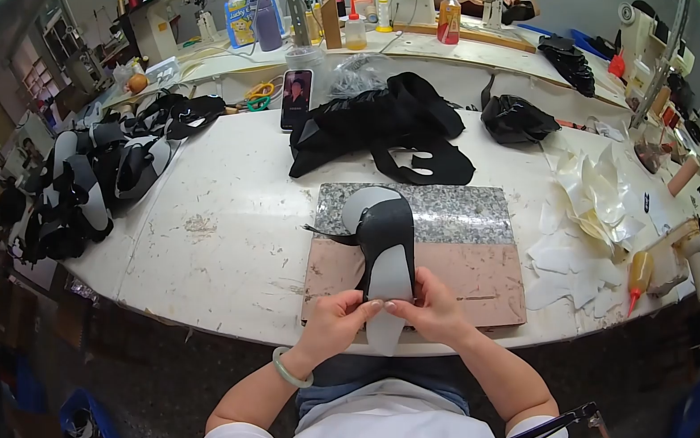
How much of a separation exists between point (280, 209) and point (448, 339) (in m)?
0.402

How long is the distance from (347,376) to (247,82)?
87.4cm

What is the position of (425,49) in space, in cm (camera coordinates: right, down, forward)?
(22.7, -50.9, 69.3)

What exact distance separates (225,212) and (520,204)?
0.649 metres

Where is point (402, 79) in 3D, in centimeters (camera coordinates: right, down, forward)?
(12.8, -34.0, 60.5)

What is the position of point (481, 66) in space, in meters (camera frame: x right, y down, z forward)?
(0.393, -0.453, 0.663)

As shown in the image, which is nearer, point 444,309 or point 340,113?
point 444,309

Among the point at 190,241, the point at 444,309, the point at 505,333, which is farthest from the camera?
the point at 190,241

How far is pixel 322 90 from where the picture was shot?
68.7cm

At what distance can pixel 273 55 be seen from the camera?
2.544ft

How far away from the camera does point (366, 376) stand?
45.9cm

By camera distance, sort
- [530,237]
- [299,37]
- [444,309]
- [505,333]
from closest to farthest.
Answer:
[444,309]
[505,333]
[530,237]
[299,37]

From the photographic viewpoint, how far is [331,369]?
1.507 feet

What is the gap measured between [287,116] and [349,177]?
0.250 m

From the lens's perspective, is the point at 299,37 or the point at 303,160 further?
the point at 299,37

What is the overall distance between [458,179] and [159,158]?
78.7 cm

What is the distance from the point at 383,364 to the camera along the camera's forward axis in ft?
1.536

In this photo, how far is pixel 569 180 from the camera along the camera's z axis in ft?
1.617

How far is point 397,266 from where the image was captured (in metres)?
0.346

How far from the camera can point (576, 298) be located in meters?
0.388

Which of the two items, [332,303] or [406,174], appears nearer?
[332,303]

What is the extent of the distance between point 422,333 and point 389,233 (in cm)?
13.3

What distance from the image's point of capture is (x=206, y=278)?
1.604 ft
